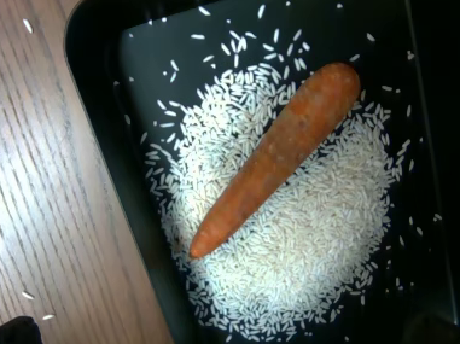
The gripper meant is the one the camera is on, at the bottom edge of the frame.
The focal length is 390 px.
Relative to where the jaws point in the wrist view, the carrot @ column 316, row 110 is 2.5cm up.
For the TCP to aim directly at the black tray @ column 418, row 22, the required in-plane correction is 10.8cm right and 6.5cm up.
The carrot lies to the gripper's right.
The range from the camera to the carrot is 19.5cm.
